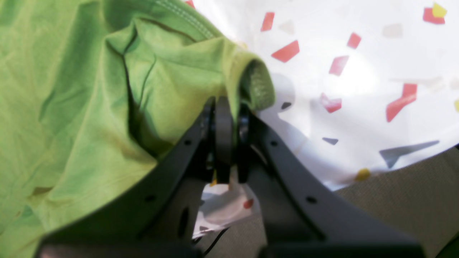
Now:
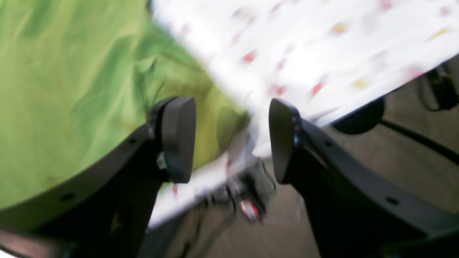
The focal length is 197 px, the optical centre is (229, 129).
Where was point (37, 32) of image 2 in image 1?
out of view
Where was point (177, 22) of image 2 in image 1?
out of view
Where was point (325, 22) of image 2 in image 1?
out of view
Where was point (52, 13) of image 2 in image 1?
out of view
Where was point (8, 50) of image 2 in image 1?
out of view
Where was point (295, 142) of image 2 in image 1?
on the gripper
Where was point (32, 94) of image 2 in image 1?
out of view
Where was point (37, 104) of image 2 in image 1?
out of view
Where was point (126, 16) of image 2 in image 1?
out of view
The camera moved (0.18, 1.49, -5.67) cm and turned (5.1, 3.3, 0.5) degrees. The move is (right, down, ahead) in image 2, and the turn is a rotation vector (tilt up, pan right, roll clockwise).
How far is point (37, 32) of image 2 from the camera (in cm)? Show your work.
Same point in image 1: out of view, so can't triangulate
Estimated depth ≈ 19.2 cm
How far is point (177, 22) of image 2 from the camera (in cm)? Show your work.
Same point in image 1: out of view, so can't triangulate
Estimated depth ≈ 16.6 cm
